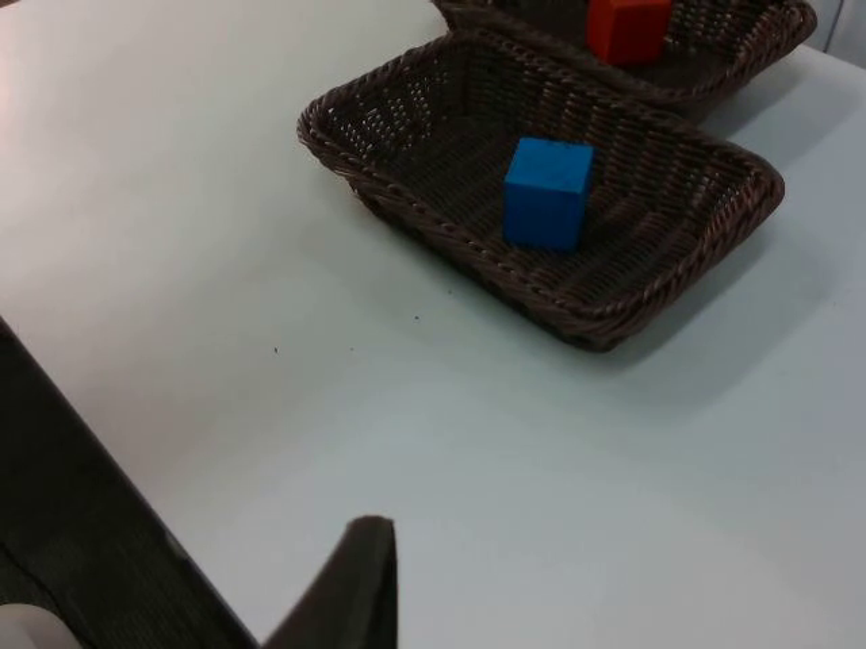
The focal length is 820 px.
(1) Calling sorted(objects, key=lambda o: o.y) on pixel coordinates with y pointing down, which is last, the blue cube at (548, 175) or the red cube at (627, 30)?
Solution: the blue cube
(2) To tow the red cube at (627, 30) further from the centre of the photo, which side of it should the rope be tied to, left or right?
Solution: right
